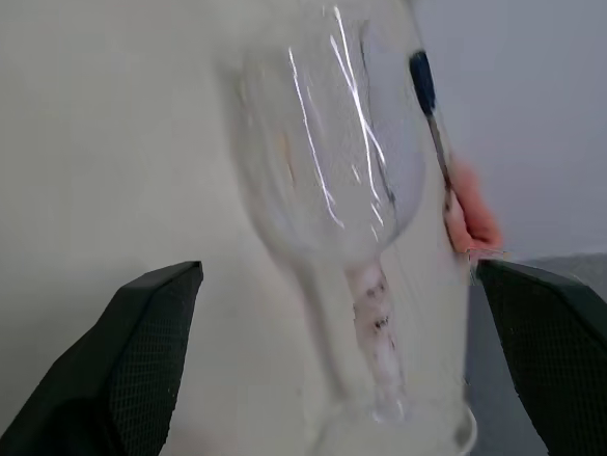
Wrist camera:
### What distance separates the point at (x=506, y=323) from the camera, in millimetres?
89 millimetres

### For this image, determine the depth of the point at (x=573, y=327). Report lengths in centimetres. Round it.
7 centimetres

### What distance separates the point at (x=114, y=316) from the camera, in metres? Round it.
0.07 metres

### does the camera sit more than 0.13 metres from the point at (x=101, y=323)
No

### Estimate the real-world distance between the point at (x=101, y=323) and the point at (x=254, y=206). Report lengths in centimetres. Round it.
13 centimetres

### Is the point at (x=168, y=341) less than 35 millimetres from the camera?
No

